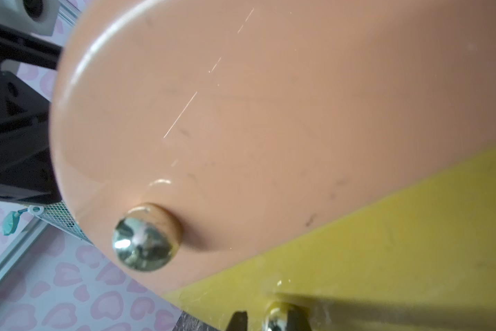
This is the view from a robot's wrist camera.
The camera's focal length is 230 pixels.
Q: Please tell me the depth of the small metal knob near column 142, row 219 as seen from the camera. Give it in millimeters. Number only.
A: 71
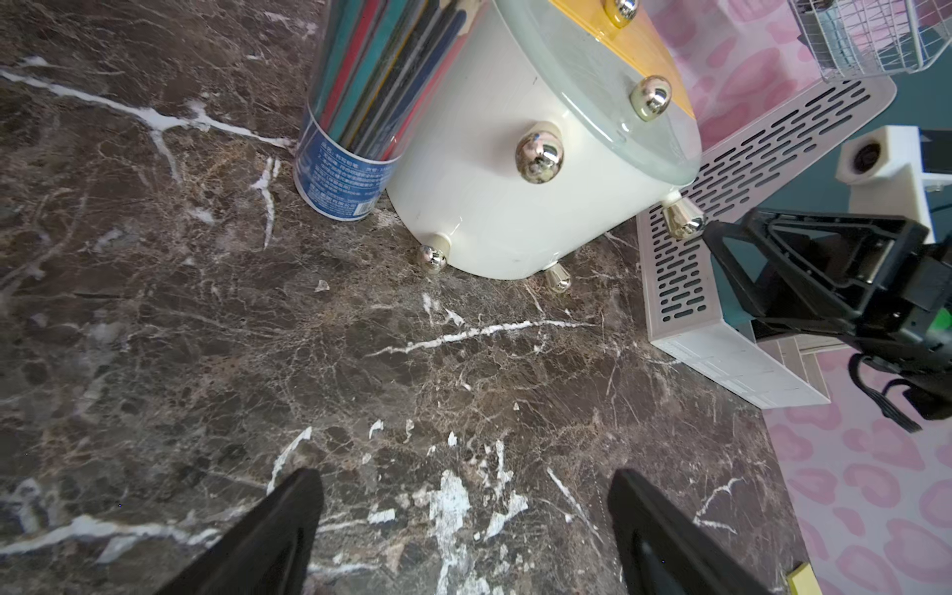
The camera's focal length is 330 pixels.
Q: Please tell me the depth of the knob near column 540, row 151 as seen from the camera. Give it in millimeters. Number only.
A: 161
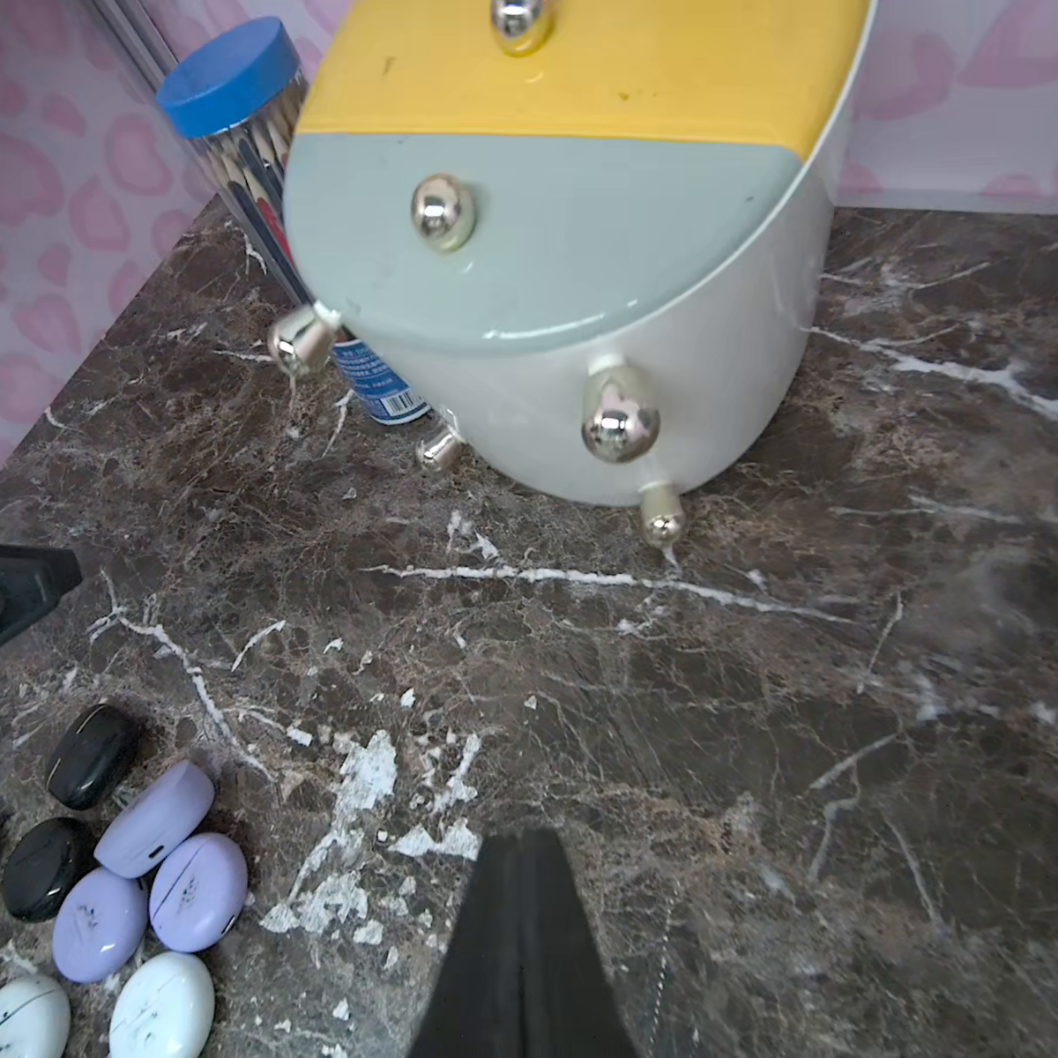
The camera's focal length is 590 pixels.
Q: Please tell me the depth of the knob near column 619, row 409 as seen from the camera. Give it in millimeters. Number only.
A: 188
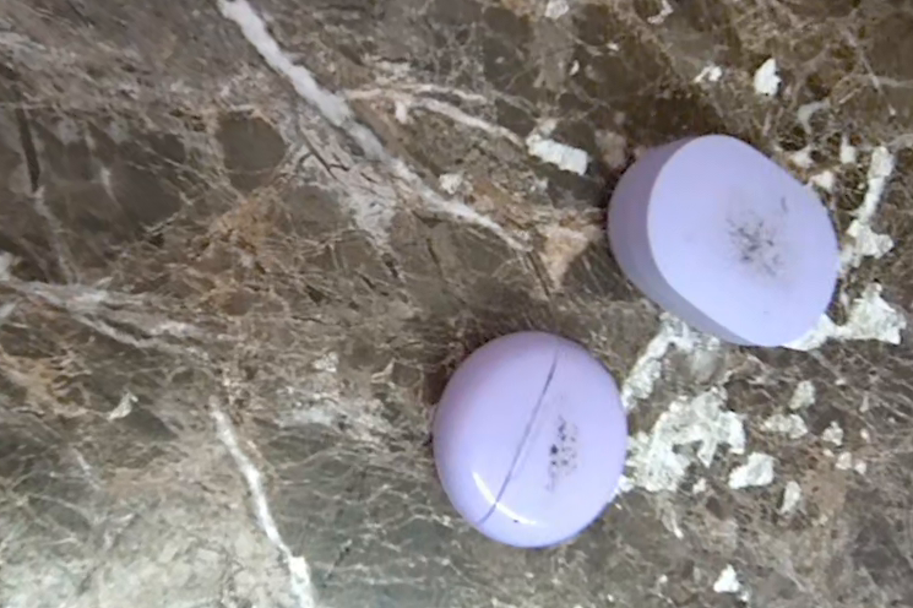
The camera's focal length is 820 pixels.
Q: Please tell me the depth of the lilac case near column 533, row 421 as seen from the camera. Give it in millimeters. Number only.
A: 195
